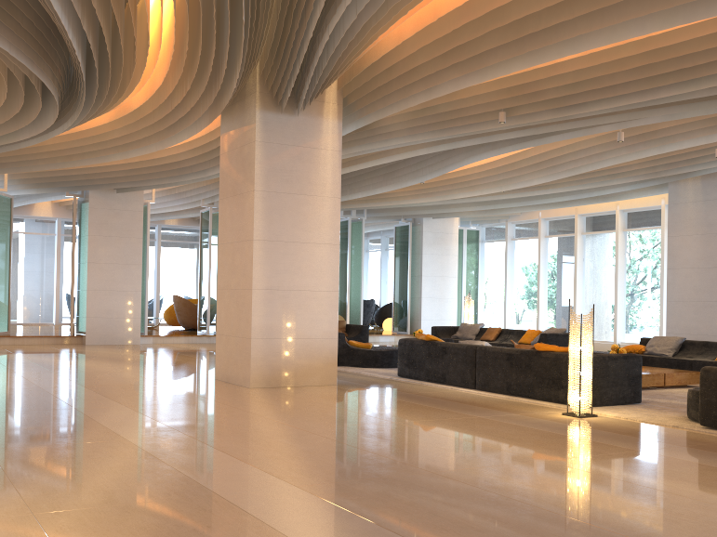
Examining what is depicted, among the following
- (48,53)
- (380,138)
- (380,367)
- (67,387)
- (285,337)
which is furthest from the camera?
(380,367)

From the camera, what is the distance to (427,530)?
13.3 ft

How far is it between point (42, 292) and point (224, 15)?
18.5 metres

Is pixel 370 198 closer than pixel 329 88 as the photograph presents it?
No

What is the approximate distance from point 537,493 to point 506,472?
61 centimetres

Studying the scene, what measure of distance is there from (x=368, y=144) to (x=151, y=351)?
694 cm

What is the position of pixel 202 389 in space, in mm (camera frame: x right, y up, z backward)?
(-1918, -1490, -10063)

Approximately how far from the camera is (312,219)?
426 inches

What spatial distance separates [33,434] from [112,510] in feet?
8.72

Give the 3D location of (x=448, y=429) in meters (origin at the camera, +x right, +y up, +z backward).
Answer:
(0.80, -1.44, -7.31)

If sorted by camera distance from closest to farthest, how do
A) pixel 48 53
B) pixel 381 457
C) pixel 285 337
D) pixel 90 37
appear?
1. pixel 381 457
2. pixel 90 37
3. pixel 48 53
4. pixel 285 337

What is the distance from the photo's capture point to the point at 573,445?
6.63m

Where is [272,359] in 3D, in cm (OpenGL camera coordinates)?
(-109, -116, -1049)

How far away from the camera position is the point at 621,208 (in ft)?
66.6

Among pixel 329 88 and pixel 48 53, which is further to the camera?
pixel 329 88

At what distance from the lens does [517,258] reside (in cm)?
2386

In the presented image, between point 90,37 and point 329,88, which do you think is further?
point 329,88

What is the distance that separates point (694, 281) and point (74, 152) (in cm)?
1165

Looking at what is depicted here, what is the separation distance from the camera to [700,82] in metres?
9.04

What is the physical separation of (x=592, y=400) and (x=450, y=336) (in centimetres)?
968

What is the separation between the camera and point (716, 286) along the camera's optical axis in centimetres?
1514

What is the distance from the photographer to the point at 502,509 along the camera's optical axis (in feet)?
14.8

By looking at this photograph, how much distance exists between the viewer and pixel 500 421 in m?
7.90
